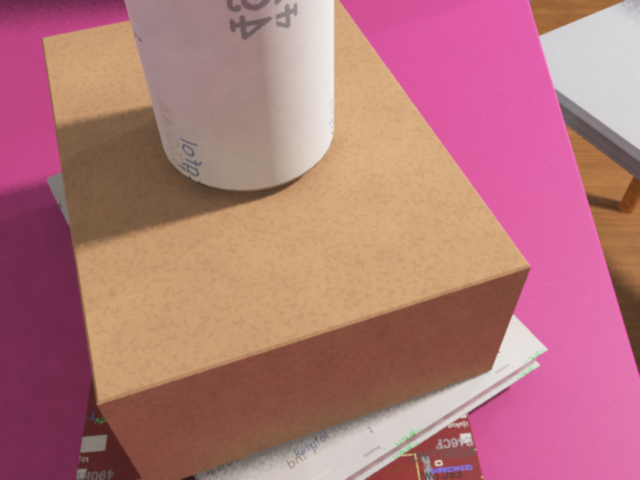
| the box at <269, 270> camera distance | 8.5in. |
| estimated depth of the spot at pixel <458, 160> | 15.2in. |
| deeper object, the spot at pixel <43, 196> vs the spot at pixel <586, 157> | The spot at pixel <586, 157>. |
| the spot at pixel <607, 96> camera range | 26.2in. |
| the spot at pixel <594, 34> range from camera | 29.0in. |
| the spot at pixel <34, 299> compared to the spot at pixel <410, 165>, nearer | The spot at pixel <410, 165>. |
